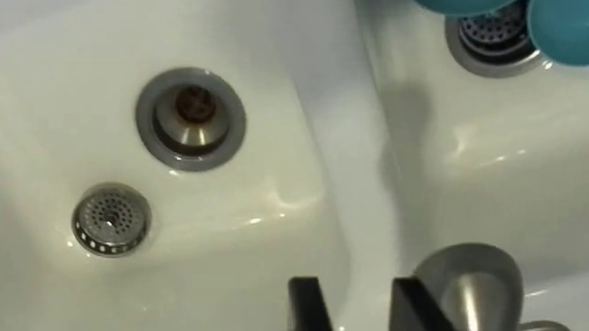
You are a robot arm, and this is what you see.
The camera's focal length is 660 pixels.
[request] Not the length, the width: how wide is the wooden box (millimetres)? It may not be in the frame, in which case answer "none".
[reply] none
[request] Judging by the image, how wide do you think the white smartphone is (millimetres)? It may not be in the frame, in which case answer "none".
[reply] none
